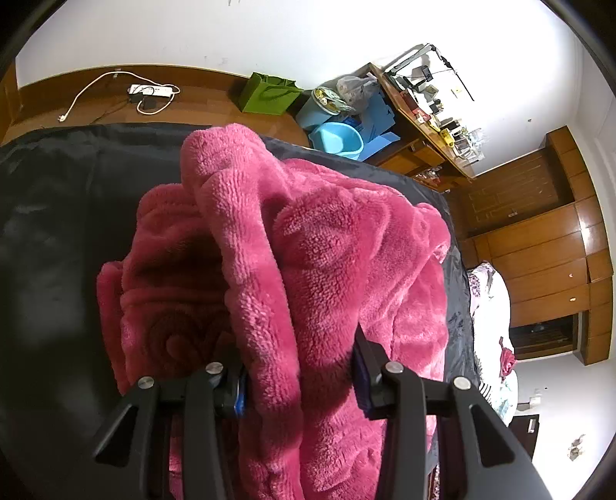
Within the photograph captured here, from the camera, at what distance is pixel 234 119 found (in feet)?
3.95

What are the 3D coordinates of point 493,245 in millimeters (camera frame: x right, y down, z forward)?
(2910, -269, 2811)

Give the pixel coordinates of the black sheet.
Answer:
(57, 215)

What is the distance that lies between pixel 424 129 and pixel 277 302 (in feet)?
5.62

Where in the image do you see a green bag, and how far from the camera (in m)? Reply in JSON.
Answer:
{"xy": [267, 93], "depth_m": 1.147}

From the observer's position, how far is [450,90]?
1.31 meters

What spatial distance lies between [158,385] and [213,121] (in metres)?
1.45

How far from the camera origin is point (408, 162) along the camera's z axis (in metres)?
1.58

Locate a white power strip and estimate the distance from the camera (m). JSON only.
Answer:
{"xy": [150, 90], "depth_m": 0.867}

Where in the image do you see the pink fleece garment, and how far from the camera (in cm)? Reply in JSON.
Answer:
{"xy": [327, 250], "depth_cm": 9.7}

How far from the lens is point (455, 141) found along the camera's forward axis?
5.765ft

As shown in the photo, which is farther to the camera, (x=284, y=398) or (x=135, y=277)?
(x=135, y=277)

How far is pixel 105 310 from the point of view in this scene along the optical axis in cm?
12.5

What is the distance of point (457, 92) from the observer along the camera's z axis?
132.0 centimetres

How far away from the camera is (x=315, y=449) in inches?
3.43

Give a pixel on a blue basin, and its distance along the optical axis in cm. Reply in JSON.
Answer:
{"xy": [337, 140], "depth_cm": 145.8}

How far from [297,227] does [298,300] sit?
30mm

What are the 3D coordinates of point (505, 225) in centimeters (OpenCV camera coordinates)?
(316.7, -59.7, 272.3)

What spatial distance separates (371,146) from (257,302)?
1670 millimetres

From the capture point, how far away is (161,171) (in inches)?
7.72

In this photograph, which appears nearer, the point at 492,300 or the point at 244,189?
the point at 244,189

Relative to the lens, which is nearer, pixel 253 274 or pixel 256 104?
pixel 253 274
